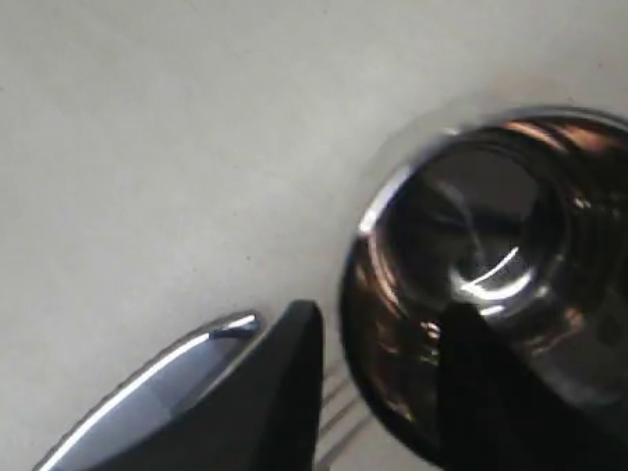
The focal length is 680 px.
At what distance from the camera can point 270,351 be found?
0.097 meters

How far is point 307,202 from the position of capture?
7.77 inches

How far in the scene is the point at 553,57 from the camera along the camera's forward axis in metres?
0.192

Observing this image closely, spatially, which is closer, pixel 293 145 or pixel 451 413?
pixel 451 413

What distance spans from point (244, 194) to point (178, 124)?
2.8cm

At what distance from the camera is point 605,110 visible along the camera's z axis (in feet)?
0.629

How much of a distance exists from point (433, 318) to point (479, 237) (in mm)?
26

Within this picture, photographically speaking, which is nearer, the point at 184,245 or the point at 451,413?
the point at 451,413

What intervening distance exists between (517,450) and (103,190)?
15.5 cm

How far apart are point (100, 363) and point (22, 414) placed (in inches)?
1.00

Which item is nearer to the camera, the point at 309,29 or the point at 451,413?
the point at 451,413

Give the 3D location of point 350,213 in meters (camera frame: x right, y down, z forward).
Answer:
(0.010, -0.006, 0.197)

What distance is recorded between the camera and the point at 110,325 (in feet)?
0.662

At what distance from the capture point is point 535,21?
192 millimetres

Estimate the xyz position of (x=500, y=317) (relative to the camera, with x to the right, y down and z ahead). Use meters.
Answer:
(0.052, 0.023, 0.189)

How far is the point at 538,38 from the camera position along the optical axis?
192mm

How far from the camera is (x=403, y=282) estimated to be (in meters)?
0.194
